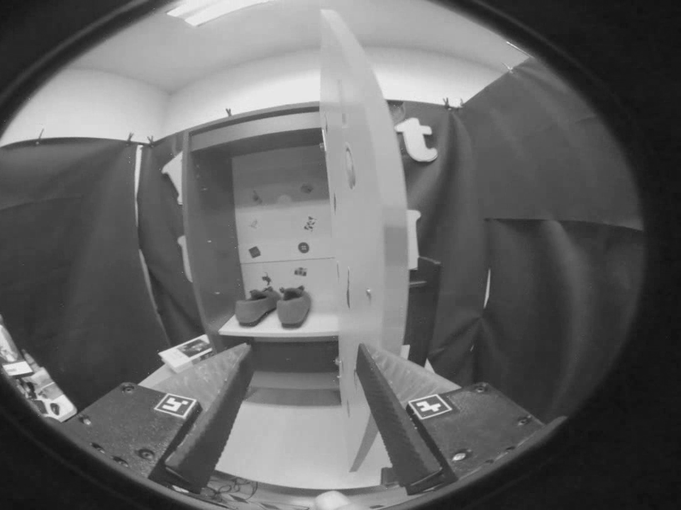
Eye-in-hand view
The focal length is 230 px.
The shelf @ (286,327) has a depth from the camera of 57 cm.
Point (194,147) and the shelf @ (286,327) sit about 60 cm from each other.
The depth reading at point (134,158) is 87 cm.
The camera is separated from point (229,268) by 67 cm.
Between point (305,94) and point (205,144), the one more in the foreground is point (205,144).
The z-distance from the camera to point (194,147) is 45 cm.
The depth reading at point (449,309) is 110 cm.
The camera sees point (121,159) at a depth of 78 cm.
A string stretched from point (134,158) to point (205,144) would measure 106 cm.
